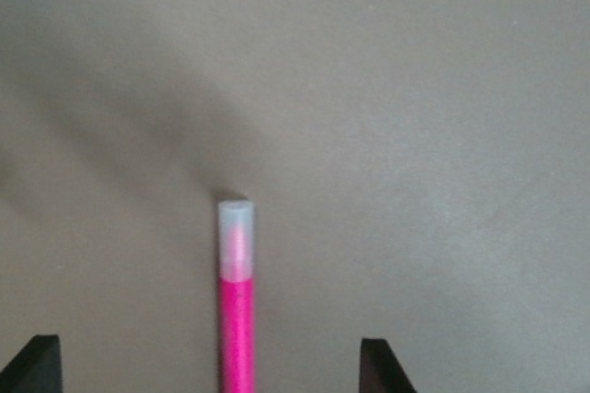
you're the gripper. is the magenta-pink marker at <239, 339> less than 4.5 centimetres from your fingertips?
No

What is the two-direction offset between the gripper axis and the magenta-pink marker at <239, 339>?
0.8 centimetres right, 2.2 centimetres down

